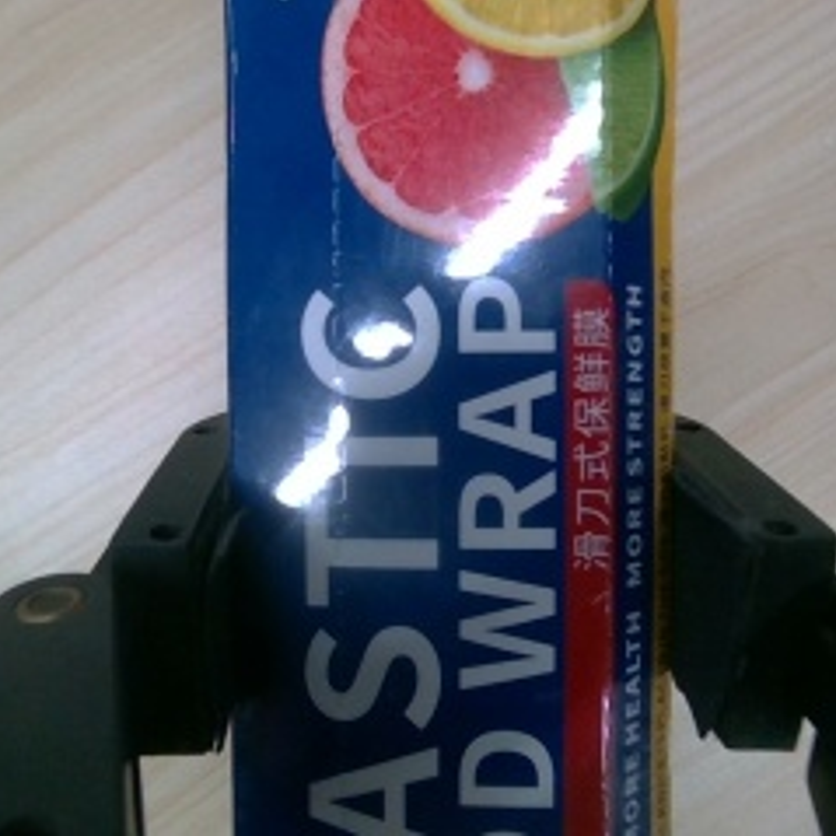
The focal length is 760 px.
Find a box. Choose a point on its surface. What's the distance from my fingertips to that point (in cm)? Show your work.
Where the fingertips would meet: at (432, 467), depth ~ 11.4 cm
Box: at (452, 131), depth ~ 7.9 cm
Forward = object depth - fingertip depth = 7.9 - 11.4 = -3.5 cm
Right of the fingertips ~ -0.1 cm
Down from the fingertips ~ -3.7 cm
Distance = sqrt(forward**2 + right**2 + down**2) = sqrt((-3.5)**2 + (-0.1)**2 + (-3.7)**2) = 5.1 cm
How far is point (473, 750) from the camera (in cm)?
8.0
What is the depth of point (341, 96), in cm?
7.9
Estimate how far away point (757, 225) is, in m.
0.208
